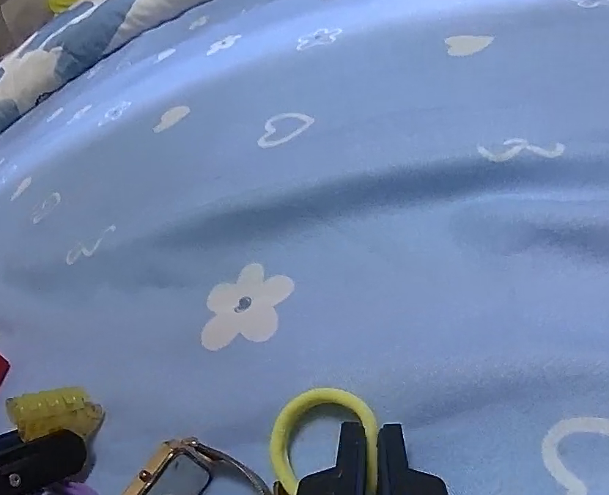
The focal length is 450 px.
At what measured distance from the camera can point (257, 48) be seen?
0.420 meters

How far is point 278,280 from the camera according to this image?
18.5 centimetres

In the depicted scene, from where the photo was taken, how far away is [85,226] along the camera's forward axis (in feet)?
0.997

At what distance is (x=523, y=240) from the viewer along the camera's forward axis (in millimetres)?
146

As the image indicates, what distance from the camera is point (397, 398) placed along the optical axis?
12.8 centimetres

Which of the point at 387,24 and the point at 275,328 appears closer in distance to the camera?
the point at 275,328

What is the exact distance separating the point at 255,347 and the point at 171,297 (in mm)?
62

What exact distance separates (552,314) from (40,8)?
1.970 meters

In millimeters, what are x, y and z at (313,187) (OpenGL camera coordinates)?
(4, 29, -216)

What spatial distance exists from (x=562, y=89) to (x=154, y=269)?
0.236 metres

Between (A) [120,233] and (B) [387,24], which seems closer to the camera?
(A) [120,233]

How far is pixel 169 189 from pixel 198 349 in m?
0.138

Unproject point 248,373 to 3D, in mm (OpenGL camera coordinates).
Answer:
(-21, -45, -159)

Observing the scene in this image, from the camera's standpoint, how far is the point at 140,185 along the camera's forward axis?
1.002 ft

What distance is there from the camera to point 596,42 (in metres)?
0.230

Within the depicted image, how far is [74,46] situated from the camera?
817mm

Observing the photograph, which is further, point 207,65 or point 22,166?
point 22,166
